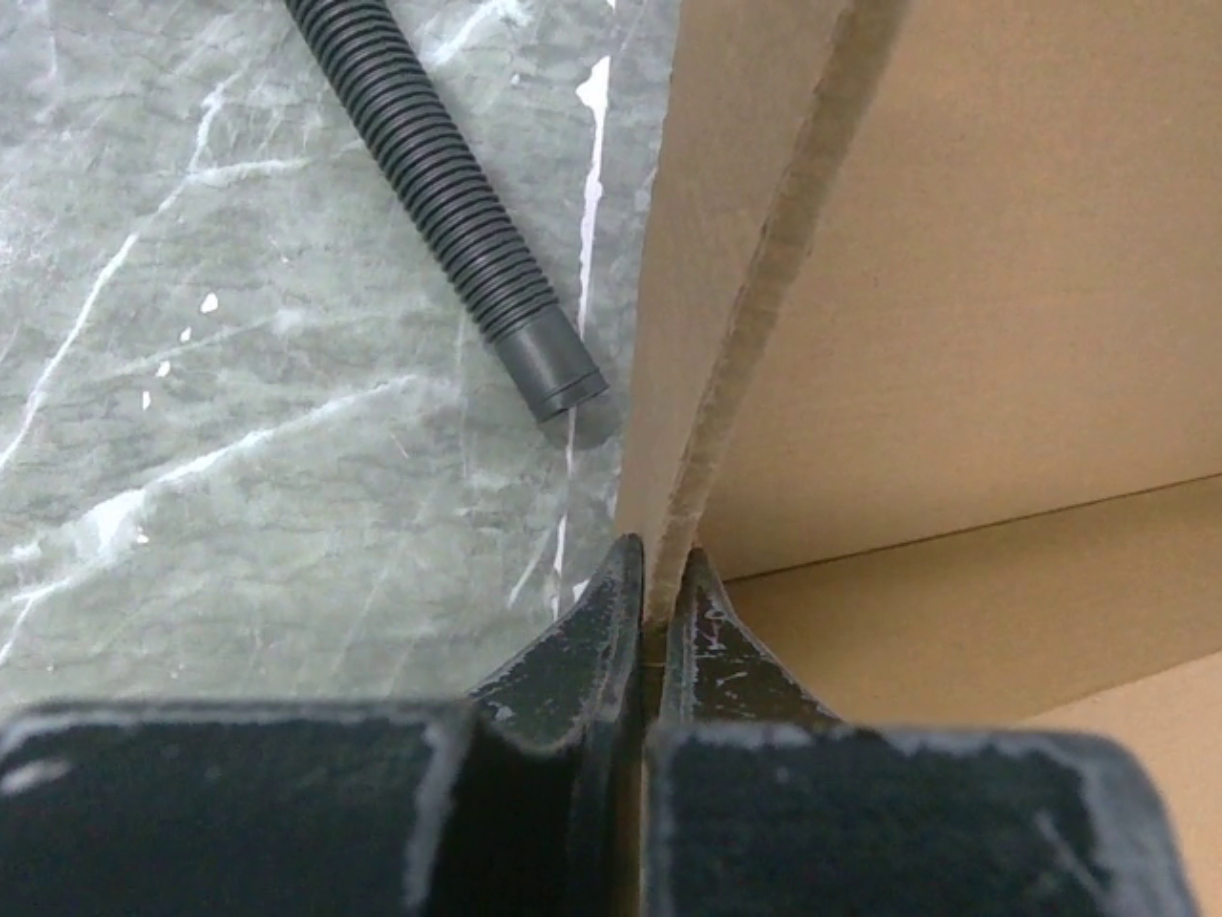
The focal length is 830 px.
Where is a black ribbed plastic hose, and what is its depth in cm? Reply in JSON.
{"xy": [382, 86], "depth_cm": 22.4}
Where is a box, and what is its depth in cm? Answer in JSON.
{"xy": [1068, 444], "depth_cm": 21.4}
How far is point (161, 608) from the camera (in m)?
0.20
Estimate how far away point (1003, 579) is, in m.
0.22
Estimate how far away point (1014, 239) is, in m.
0.15
